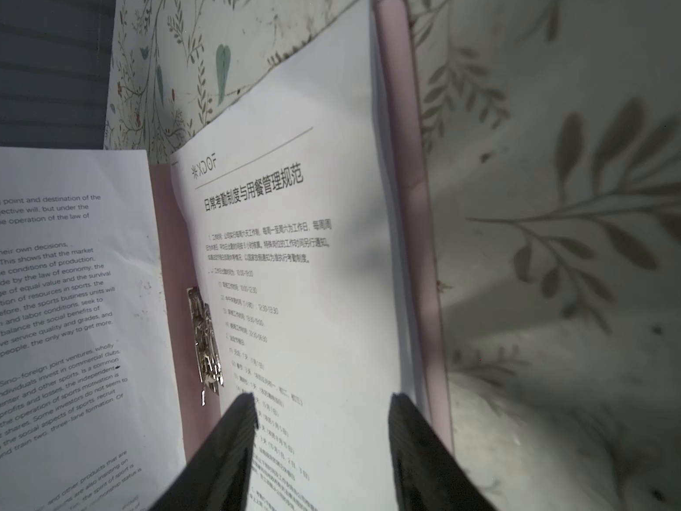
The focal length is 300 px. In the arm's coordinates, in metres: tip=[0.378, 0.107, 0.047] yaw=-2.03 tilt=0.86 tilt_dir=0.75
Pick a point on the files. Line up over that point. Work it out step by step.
Files: pixel (31, 304)
Going straight down, the gripper lands at: (386, 362)
Offset right in the image ~ -0.190 m
Offset up in the image ~ -0.004 m
Image right, in the arm's axes = (cos(yaw), sin(yaw)) = (cos(-2.03), sin(-2.03)) = (-0.443, -0.896)
Image up, in the arm's axes = (-sin(yaw), cos(yaw)) = (0.896, -0.443)
Move = offset right * image right + offset up * image up = -0.190 * (-0.443, -0.896) + (-0.004) * (0.896, -0.443) = (0.081, 0.172) m
New position = tip + move = (0.378, 0.107) + (0.081, 0.172) = (0.459, 0.279) m
Distance to move = sqrt(0.081**2 + 0.172**2) = 0.190 m
Lined up before moving (within 0.02 m)? 0.190 >= 0.02, so no
